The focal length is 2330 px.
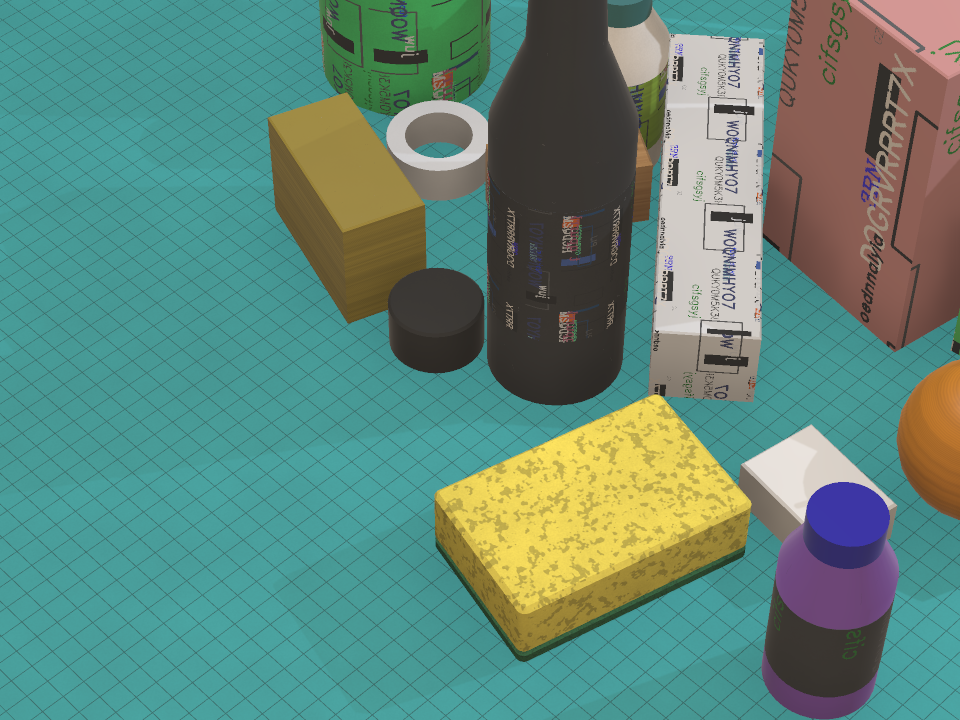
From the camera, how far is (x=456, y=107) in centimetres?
111.1

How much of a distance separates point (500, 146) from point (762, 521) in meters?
0.191

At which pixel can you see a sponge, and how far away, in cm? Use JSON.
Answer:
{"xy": [590, 526], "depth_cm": 91.9}

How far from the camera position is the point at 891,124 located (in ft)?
3.137

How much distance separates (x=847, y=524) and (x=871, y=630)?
49 millimetres

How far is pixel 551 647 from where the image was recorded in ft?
3.015

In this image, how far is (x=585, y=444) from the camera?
3.110 feet

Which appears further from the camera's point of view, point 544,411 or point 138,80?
point 138,80

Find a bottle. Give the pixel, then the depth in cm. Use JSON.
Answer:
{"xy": [831, 604], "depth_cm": 84.8}

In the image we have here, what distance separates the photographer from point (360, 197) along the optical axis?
101.1cm

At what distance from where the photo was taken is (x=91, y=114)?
113.5 cm

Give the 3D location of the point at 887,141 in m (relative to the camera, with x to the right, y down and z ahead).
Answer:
(0.168, -0.090, 0.964)

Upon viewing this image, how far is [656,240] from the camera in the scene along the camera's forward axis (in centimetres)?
107.5

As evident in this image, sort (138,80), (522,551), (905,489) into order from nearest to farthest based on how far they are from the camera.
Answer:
(522,551) → (905,489) → (138,80)

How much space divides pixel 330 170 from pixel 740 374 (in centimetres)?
20.0

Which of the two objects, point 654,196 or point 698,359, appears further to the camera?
point 654,196

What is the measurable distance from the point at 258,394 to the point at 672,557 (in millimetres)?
204

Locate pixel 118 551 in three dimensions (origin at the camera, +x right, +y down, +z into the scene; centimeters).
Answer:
(-14.8, 7.8, 95.4)

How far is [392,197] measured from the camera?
3.319 feet
